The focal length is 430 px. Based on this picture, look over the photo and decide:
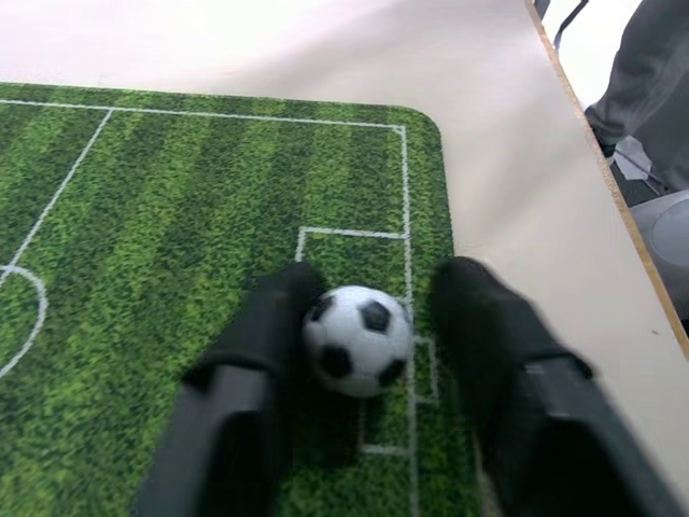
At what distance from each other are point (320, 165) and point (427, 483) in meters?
0.09

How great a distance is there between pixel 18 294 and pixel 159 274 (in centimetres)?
3.5

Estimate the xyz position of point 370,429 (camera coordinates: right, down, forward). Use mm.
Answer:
(5, 34, 86)

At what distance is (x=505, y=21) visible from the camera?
19.6 centimetres

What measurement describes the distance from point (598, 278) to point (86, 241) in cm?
13.9

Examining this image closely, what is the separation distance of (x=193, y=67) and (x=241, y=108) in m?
0.04

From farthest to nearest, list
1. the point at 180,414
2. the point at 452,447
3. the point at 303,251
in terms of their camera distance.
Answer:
the point at 303,251 → the point at 452,447 → the point at 180,414

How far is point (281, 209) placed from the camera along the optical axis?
0.401 feet

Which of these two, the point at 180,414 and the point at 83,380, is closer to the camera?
the point at 180,414

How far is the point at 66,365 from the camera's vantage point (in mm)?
95

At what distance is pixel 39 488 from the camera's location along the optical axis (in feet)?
0.26

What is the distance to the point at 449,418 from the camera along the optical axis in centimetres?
9.2

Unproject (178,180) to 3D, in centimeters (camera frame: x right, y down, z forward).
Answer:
(-5.1, -2.4, 12.9)

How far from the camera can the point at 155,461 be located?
0.06m

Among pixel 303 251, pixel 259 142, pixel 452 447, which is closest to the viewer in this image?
pixel 452 447

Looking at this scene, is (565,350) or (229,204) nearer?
(565,350)

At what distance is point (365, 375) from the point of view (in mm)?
84

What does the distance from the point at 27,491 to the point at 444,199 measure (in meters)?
0.12

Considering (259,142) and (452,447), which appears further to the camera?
(259,142)

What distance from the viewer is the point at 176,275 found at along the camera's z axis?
109 mm

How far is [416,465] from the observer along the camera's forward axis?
87 mm

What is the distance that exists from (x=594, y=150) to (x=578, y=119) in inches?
0.70

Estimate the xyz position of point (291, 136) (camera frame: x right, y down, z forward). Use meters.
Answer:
(-0.018, -0.041, 0.141)
